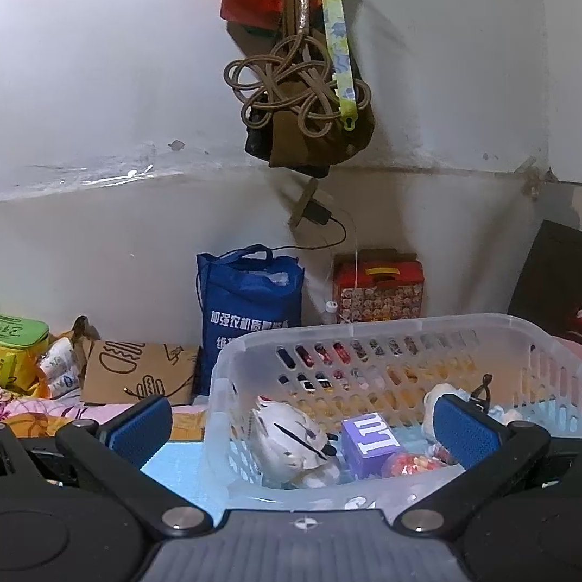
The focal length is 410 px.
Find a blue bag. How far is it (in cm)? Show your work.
Location: (251, 300)
Edges: (202, 319), (300, 320)
Size in pixels = √((300 − 202)² + (320 − 319)²) = 98 px
True size ≈ 23.5 cm
Depth = focal length × true size ÷ size in pixels = 410 × 23.5 ÷ 98 = 98.3 cm
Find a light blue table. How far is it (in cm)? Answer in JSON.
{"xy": [177, 469], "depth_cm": 33.6}
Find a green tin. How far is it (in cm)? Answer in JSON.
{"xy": [1, 342], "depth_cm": 78.6}
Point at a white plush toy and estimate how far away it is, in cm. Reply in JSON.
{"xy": [291, 437], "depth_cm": 27.5}
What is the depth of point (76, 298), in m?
0.940
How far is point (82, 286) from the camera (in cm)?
93.4
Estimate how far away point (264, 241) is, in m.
1.012
